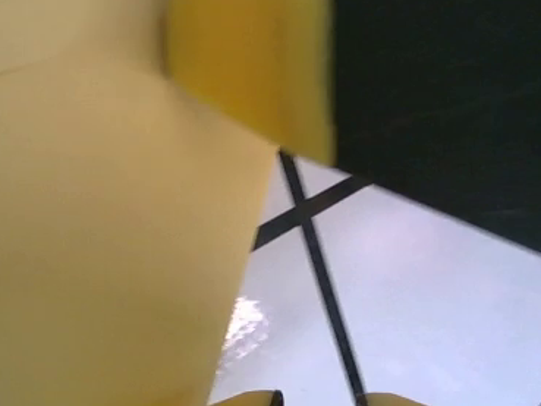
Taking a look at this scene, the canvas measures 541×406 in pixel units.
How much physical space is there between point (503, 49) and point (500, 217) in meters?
0.019

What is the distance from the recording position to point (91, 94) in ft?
0.300

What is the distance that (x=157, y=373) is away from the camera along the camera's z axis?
101mm

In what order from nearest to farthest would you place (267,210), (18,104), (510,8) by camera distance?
1. (510,8)
2. (18,104)
3. (267,210)

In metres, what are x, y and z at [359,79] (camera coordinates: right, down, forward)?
(0.011, -0.014, 0.068)

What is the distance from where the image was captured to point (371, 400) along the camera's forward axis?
3.30 inches

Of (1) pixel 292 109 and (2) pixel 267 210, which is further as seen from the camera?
(2) pixel 267 210

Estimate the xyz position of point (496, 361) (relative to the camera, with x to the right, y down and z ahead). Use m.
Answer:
(0.065, 0.046, 0.163)

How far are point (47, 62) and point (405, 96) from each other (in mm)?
53

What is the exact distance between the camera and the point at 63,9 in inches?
3.48

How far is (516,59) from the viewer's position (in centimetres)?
6.1

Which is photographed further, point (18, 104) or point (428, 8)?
point (18, 104)

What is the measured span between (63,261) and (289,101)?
4.4 cm

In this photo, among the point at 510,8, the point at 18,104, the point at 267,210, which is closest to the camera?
the point at 510,8

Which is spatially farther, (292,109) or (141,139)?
(141,139)

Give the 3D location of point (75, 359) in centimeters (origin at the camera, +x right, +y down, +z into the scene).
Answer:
(-3.0, 2.5, 9.2)

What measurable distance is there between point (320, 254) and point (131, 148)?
0.046m

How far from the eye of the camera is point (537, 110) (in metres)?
0.062

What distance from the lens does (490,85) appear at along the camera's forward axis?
63 mm

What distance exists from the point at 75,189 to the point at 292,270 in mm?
46

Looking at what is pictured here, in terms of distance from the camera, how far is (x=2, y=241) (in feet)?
0.281

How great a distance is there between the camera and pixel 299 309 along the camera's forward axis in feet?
0.390

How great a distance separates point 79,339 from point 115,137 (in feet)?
0.106
